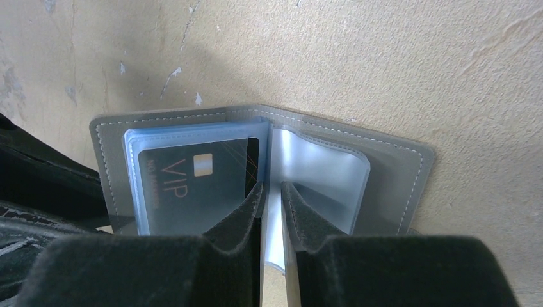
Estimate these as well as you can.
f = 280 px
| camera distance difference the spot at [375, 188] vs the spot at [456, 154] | 2.0 centimeters |
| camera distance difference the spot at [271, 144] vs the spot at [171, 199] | 2.2 centimeters |
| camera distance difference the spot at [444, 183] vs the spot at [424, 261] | 8.1 centimeters |
